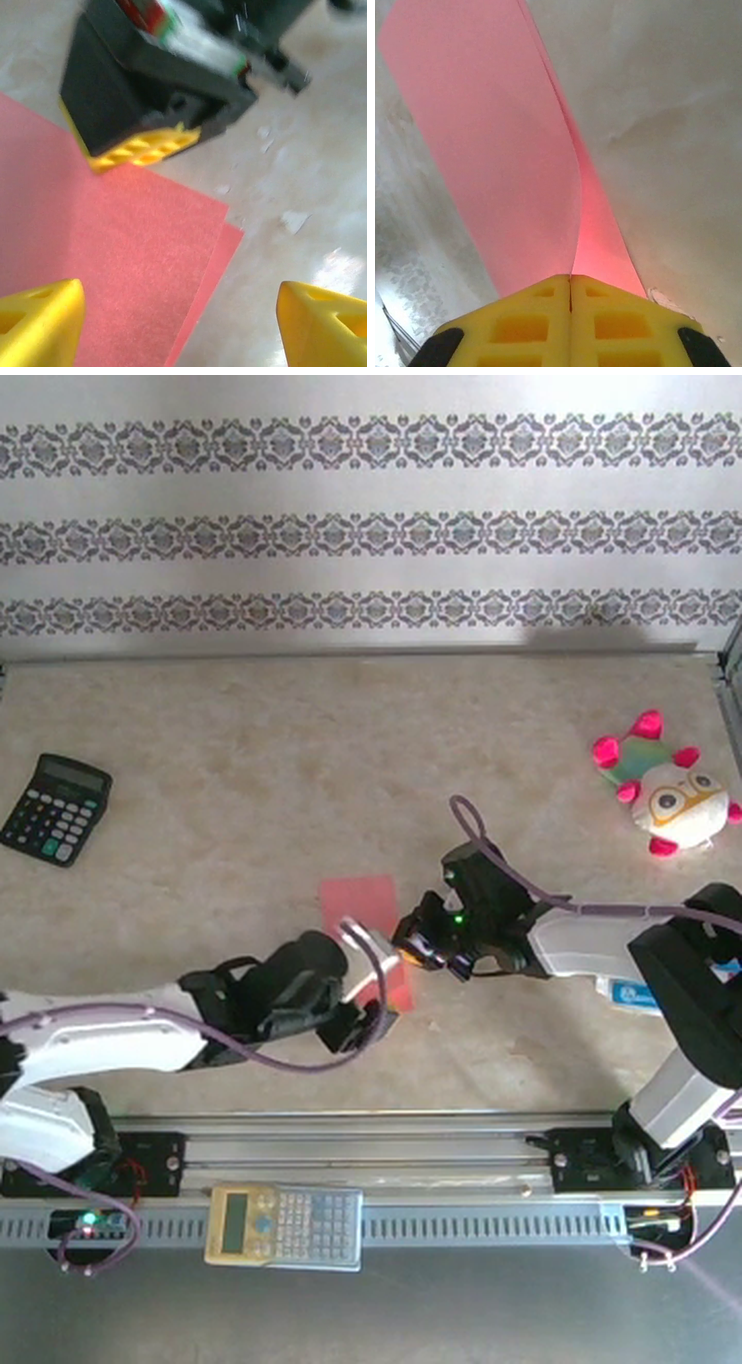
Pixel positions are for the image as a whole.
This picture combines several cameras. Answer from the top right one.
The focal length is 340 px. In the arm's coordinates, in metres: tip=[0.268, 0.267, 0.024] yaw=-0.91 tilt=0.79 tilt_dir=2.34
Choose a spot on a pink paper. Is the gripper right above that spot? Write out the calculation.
Pink paper: at (481, 110)
Where the gripper would land: (600, 266)
Offset right in the picture ≈ -0.054 m
Offset up in the picture ≈ 0.036 m
Picture right, in the arm's axes = (cos(yaw), sin(yaw)) = (cos(-0.91), sin(-0.91)) = (0.614, -0.790)
Picture up, in the arm's axes = (-sin(yaw), cos(yaw)) = (0.790, 0.614)
Move = offset right × picture right + offset up × picture up = -0.054 × (0.614, -0.790) + 0.036 × (0.790, 0.614) = (-0.005, 0.065) m
Target = tip + move = (0.268, 0.267) + (-0.005, 0.065) = (0.263, 0.332) m
Distance to move = √((-0.005)² + 0.065²) = 0.065 m
Lined up (within 0.02 m)? 0.065 ≥ 0.02, so no
